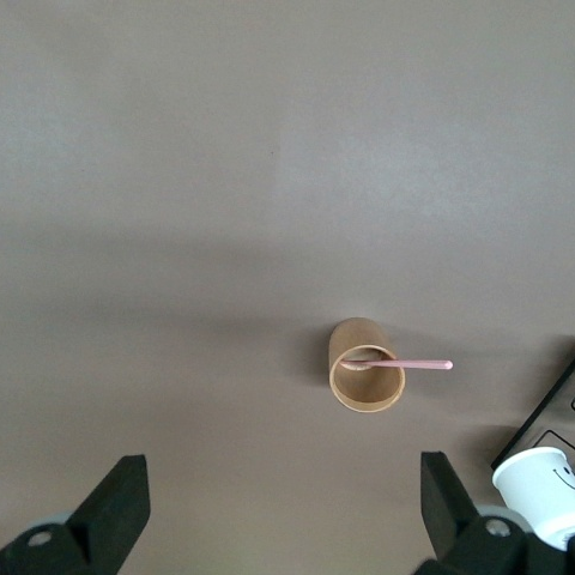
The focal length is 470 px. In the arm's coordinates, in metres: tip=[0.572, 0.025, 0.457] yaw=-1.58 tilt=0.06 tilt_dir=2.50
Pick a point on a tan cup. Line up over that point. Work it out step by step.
Tan cup: pixel (365, 373)
Going straight down, the gripper lands at: (318, 276)
Error right in the picture ≈ 0.059 m
Error up in the picture ≈ -0.110 m
Picture right, in the arm's axes = (cos(yaw), sin(yaw)) = (cos(-1.58), sin(-1.58)) = (-0.009, -1.000)
Picture up, in the arm's axes = (-sin(yaw), cos(yaw)) = (1.000, -0.009)
Move = error right * picture right + error up * picture up = 0.059 * (-0.009, -1.000) + (-0.110) * (1.000, -0.009) = (-0.111, -0.058) m
Target = tip + move = (0.572, 0.025) + (-0.111, -0.058) = (0.461, -0.033) m
Distance to move = sqrt((-0.111)^2 + (-0.058)^2) = 0.125 m
Lined up to begin with (within 0.02 m)? 0.125 >= 0.02, so no
